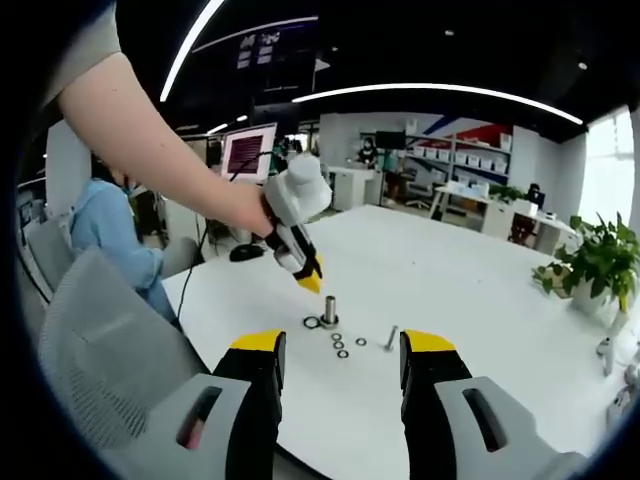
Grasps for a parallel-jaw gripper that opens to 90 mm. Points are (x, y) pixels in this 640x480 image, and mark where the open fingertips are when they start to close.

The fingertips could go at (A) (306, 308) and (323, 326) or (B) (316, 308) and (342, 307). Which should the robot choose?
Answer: B

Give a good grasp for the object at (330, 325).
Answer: [[314, 313], [344, 308]]

